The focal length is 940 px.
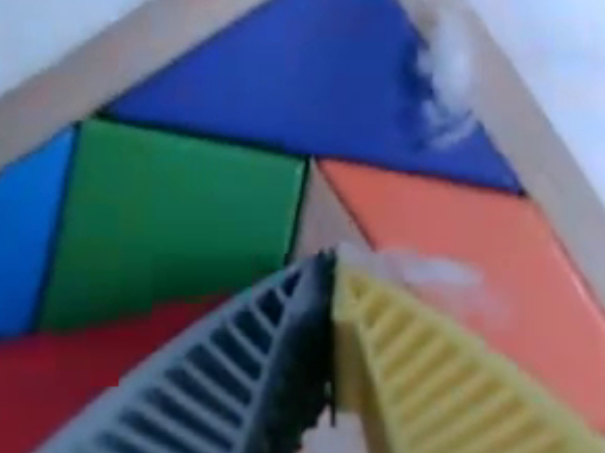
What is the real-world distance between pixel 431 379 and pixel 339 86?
0.201 feet

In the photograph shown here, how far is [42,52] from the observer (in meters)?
0.16

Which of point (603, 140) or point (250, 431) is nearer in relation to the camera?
point (250, 431)

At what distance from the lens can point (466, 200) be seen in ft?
0.50

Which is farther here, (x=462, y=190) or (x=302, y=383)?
(x=462, y=190)

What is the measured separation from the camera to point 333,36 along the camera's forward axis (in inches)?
5.92

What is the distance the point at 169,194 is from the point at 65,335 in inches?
1.04

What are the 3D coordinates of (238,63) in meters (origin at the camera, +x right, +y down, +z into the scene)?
(-0.010, -0.026, 0.151)

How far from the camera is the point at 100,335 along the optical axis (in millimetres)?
148

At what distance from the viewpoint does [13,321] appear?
15.4cm

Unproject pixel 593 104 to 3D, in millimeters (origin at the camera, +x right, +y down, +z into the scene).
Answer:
(51, -21, 159)

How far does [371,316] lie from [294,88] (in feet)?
0.16

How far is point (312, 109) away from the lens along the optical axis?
0.15 m

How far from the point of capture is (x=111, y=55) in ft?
0.50

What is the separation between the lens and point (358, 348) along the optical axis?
4.46 inches

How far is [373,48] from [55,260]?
6.0 cm

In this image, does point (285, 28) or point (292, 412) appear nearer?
point (292, 412)

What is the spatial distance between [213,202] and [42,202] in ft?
0.09

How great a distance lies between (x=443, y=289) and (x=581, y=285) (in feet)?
0.08

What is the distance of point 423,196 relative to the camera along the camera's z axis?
0.500ft

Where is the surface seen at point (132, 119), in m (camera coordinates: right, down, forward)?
(-0.027, -0.017, 0.152)
